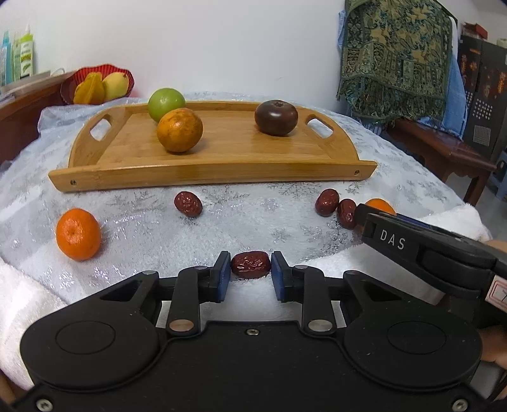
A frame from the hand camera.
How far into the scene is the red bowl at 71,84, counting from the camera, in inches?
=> 17.9 in.
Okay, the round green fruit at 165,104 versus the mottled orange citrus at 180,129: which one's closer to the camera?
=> The mottled orange citrus.
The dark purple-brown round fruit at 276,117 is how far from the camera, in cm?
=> 32.7 cm.
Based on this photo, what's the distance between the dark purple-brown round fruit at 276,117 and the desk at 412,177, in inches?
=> 9.9 in.
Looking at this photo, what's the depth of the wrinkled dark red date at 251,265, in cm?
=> 13.4 cm.
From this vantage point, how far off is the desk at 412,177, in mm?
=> 337 mm.
